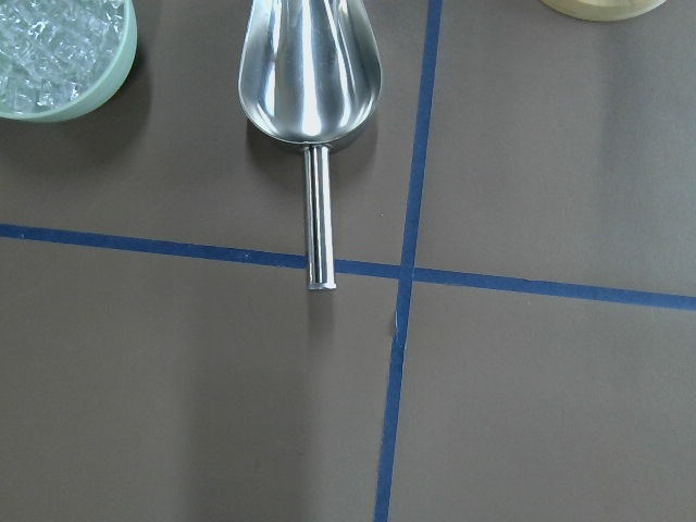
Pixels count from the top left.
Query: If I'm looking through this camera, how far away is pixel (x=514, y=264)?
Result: 36.6 centimetres
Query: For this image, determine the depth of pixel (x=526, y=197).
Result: 36.9 centimetres
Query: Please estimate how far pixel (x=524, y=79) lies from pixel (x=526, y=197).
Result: 8.8 centimetres
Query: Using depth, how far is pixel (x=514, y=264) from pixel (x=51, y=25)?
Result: 36.6 centimetres
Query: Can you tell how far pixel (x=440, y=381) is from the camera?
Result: 36.3 centimetres
